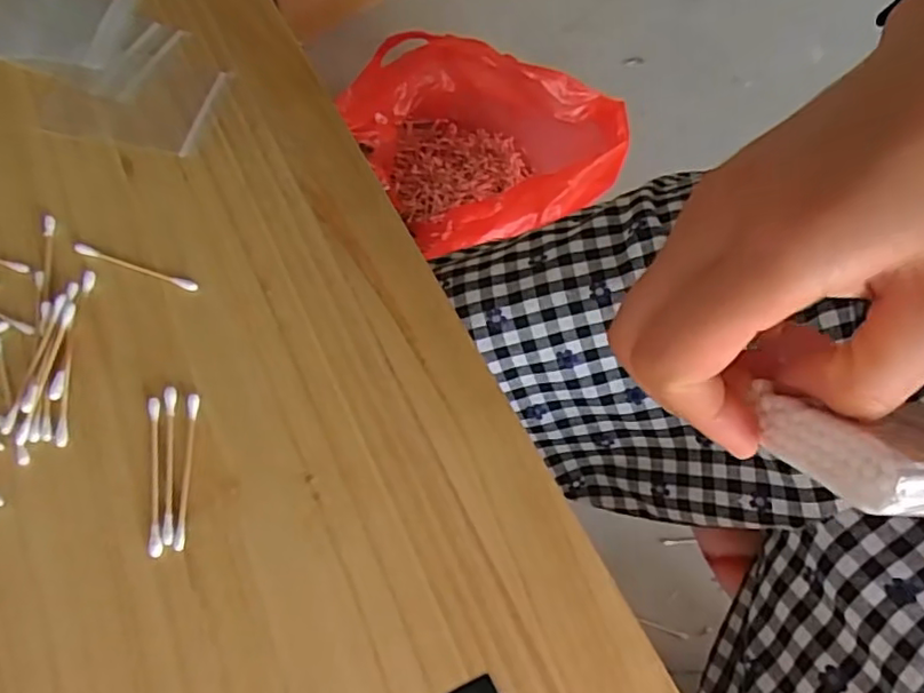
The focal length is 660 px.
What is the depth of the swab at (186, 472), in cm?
29.8
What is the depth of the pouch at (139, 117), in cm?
40.6
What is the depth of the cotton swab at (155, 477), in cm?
29.7
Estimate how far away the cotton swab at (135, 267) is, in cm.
34.7
